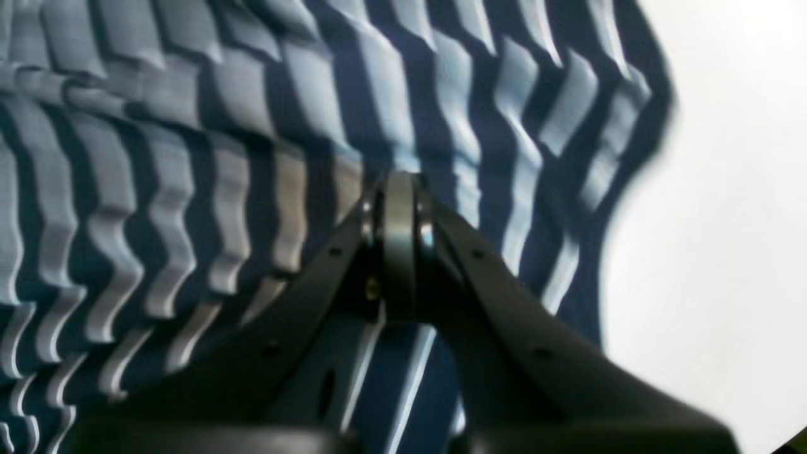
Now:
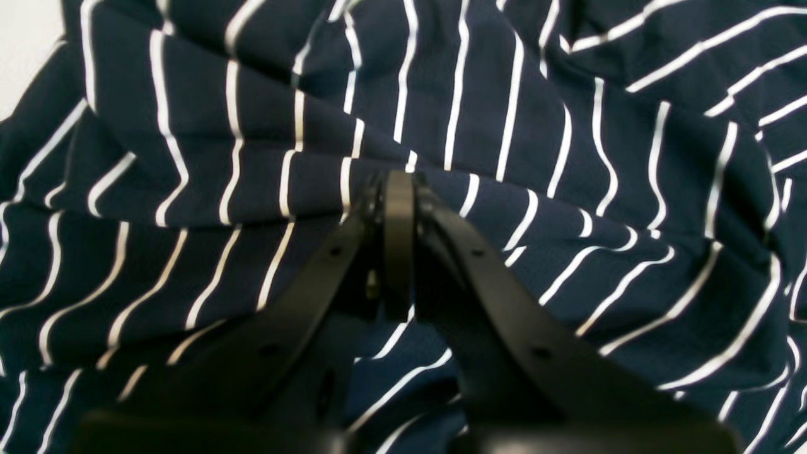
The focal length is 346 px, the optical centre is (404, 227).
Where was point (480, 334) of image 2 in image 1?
on the gripper
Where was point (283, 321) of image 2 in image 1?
on the gripper
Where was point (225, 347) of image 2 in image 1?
on the gripper
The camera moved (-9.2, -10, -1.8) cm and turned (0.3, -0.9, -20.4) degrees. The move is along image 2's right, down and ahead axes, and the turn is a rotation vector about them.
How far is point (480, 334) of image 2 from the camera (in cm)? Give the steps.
In image 1: it moves with the camera, so can't triangulate
Estimated depth ≈ 6.8 cm
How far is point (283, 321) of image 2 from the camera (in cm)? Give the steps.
In image 1: it moves with the camera, so can't triangulate
Estimated depth ≈ 6.2 cm
